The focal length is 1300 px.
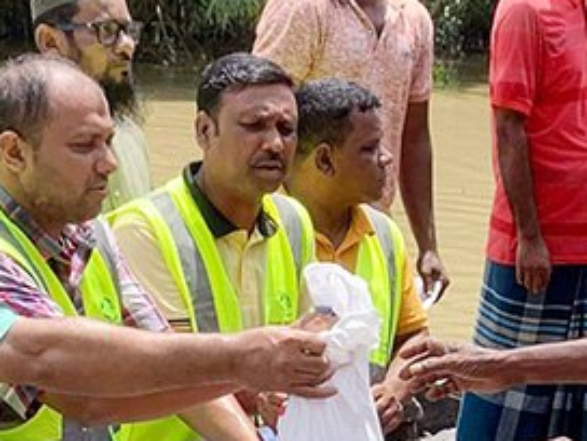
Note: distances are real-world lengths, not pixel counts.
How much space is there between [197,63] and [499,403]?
15113 millimetres

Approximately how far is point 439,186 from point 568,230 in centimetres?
910

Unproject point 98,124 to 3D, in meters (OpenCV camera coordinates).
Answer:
(-0.39, -0.19, 2.67)

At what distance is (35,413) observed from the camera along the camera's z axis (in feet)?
8.42

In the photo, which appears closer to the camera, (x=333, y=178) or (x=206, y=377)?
(x=206, y=377)

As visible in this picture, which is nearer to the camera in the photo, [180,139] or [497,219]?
[497,219]

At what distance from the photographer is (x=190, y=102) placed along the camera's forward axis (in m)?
16.5

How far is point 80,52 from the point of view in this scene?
376 cm

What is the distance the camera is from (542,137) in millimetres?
4420

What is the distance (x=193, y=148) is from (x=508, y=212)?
9.61m

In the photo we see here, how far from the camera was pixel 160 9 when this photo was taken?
17809 millimetres

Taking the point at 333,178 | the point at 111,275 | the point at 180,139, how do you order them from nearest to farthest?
1. the point at 111,275
2. the point at 333,178
3. the point at 180,139

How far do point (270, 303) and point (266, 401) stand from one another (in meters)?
0.24

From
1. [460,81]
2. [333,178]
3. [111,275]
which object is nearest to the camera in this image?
[111,275]

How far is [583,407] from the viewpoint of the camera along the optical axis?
14.8ft

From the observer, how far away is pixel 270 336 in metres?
2.31

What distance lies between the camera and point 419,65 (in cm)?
457

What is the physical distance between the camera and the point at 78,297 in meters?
2.72

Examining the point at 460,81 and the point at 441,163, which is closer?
the point at 441,163

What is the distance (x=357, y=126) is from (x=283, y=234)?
0.38 m

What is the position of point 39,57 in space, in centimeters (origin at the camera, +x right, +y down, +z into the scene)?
(-52, -33, 272)

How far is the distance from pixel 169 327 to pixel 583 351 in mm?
913

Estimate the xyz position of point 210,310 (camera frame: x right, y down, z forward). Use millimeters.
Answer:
(-192, 207, 3009)
